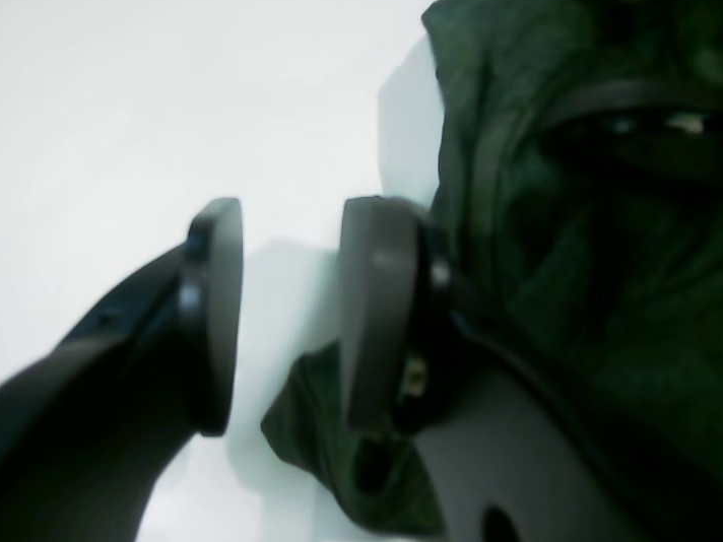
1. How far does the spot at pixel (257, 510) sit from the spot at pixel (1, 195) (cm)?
13.3
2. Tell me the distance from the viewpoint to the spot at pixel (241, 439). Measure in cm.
17.1
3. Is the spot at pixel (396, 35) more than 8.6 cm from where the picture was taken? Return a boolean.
True
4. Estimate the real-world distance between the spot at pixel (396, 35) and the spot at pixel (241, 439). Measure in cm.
14.7
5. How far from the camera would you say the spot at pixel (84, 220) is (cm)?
17.5
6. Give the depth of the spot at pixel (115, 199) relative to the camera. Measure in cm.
17.7
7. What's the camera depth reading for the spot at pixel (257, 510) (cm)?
16.7
